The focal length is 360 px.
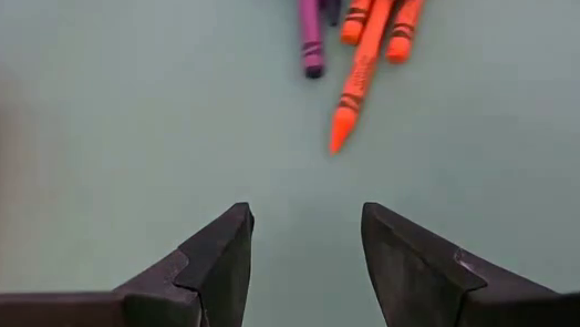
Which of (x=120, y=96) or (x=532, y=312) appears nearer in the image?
(x=532, y=312)

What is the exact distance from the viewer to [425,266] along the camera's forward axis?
0.071 meters

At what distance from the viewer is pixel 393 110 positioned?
0.146 meters

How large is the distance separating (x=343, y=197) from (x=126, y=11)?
150 millimetres

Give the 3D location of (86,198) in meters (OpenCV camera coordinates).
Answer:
(-0.096, 0.017, 0.165)

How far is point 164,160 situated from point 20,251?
0.085 m

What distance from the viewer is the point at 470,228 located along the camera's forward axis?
0.428 feet

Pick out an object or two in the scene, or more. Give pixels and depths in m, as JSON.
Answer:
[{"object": "orange crayon", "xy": [360, 79], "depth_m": 0.144}]

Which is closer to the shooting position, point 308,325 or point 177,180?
point 308,325

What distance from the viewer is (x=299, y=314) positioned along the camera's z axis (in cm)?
13.5

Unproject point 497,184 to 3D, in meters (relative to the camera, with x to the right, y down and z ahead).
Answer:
(0.075, 0.008, 0.132)

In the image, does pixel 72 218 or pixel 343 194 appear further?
pixel 72 218

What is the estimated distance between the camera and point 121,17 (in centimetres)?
18.5

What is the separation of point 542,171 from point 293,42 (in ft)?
0.359

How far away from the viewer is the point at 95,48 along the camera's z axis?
0.604 feet

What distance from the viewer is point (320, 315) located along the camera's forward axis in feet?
0.439

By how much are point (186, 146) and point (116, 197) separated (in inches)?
1.60

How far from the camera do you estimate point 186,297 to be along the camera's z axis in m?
0.056
